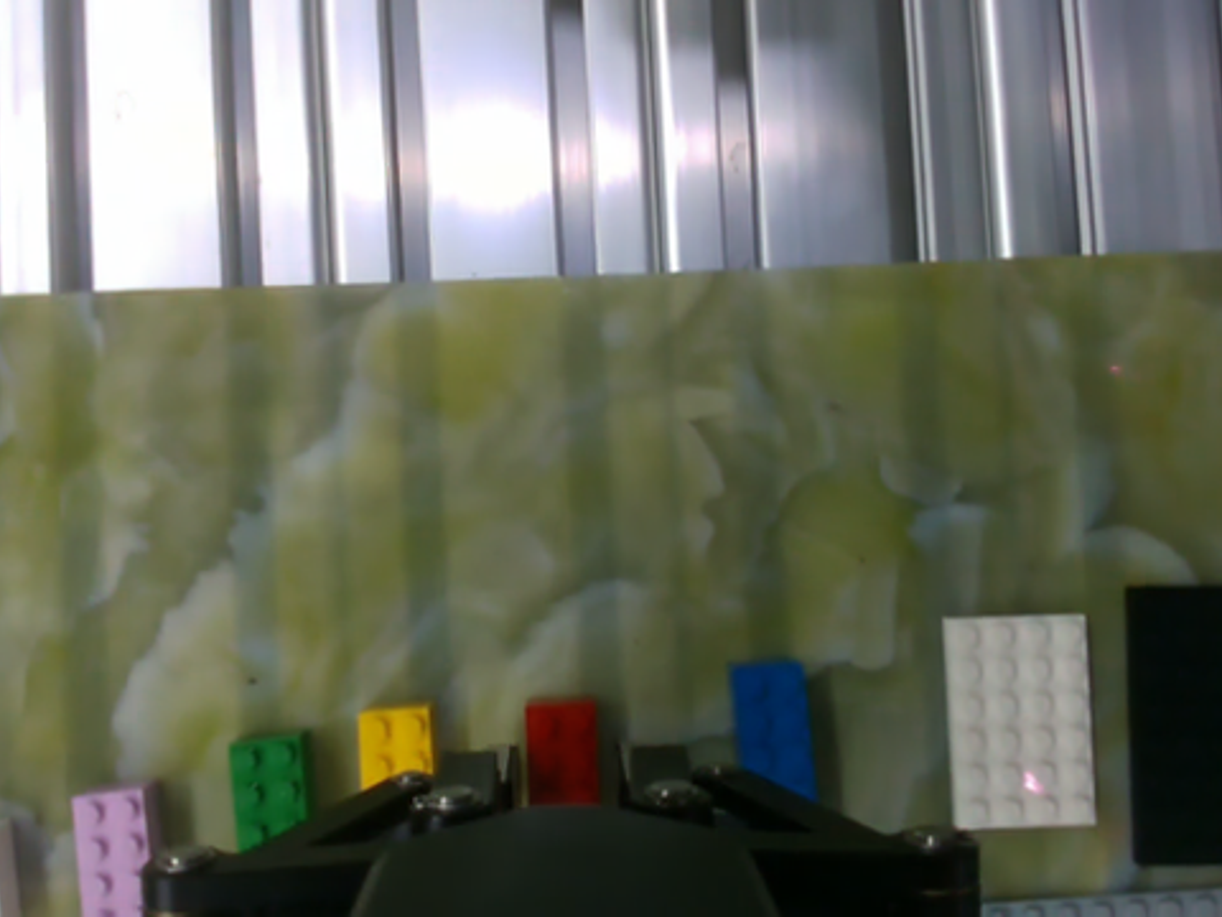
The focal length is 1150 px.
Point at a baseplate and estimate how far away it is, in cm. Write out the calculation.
Pixel: (1014, 658)
Edge pixels: (1014, 617), (1025, 826)
Apparent size = sqrt((1025 - 1014)^2 + (826 - 617)^2) = 209 px
Actual size ≈ 4.7 cm
Depth = focal length * actual size / apparent size = 1150 * 4.7 / 209 = 25.9 cm
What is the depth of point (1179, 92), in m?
0.28
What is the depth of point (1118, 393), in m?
0.27
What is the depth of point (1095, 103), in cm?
27.9
